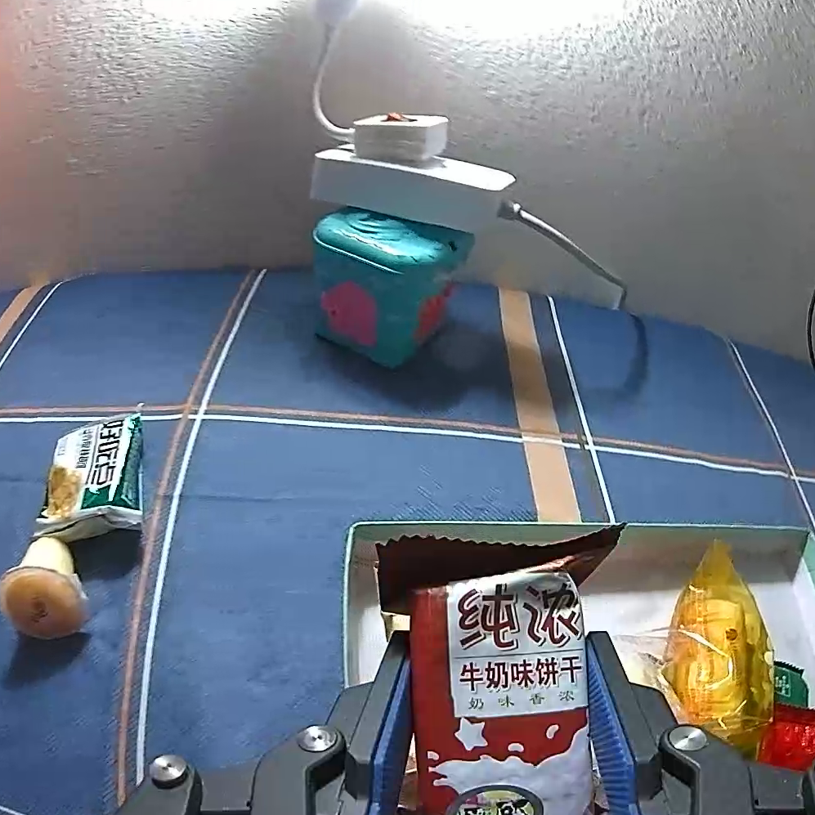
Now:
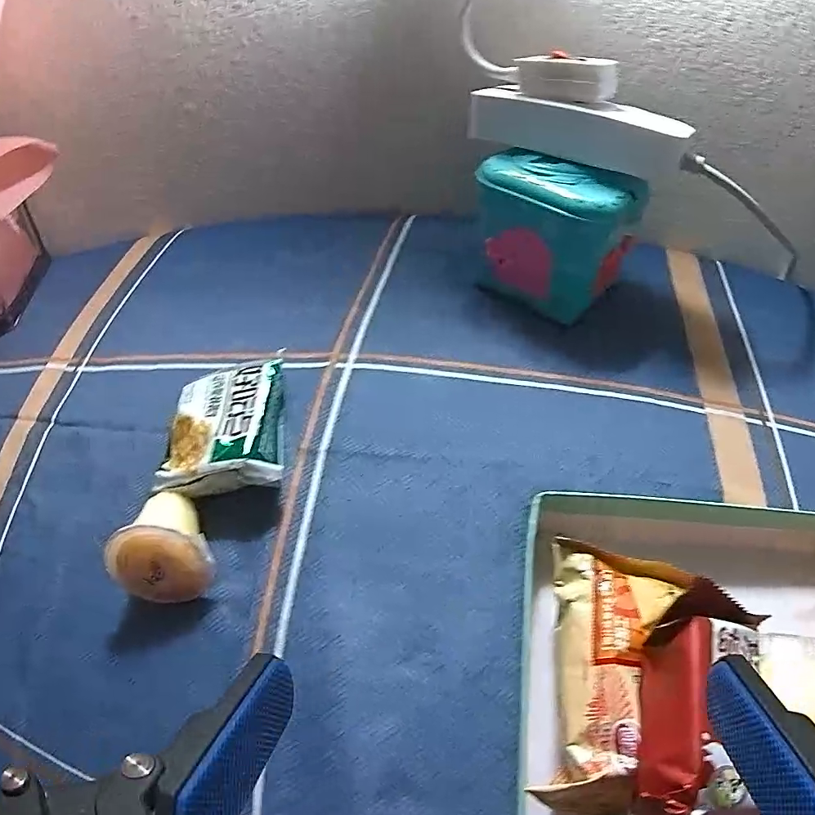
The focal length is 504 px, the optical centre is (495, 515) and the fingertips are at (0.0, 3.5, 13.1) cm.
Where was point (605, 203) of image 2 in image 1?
[423, 256]
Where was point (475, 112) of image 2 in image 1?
[316, 173]
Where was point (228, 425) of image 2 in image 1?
[95, 475]
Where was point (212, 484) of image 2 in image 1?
[83, 529]
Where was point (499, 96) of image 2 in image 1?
[336, 159]
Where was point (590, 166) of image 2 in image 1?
[414, 221]
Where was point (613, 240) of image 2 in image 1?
[434, 289]
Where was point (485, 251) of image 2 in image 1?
[320, 304]
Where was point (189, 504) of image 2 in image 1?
[64, 548]
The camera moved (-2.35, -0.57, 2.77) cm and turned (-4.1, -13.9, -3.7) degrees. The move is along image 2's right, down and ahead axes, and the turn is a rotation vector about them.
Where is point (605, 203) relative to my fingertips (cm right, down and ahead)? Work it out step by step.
Same point in image 1: (423, 256)
Lens distortion: too large to triangulate
Depth ≈ 20.5 cm
Right of the camera ≈ 5.3 cm
Down from the camera ≈ -15.1 cm
From the fingertips = (right, down, depth) - fingertips = (5.3, -15.1, 20.5) - (0.0, 3.5, 13.1) = (5.3, -18.6, 7.4) cm
Would closing now pinch that exact spot? no
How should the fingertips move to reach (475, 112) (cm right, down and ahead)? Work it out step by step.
Same point in image 1: (316, 173)
Lens distortion: too large to triangulate
Depth ≈ 20.6 cm
Right of the camera ≈ -1.1 cm
Down from the camera ≈ -21.7 cm
From the fingertips = (right, down, depth) - fingertips = (-1.1, -21.7, 20.6) - (0.0, 3.5, 13.1) = (-1.1, -25.2, 7.5) cm
Would closing now pinch that exact spot? no
